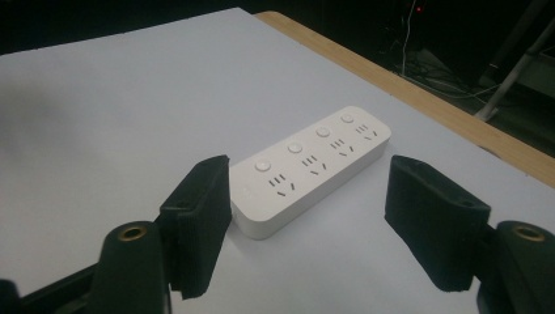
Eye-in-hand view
Prompt: Point to a power strip, then give the depth in inches.
Response: <312, 168>, 11.1 inches

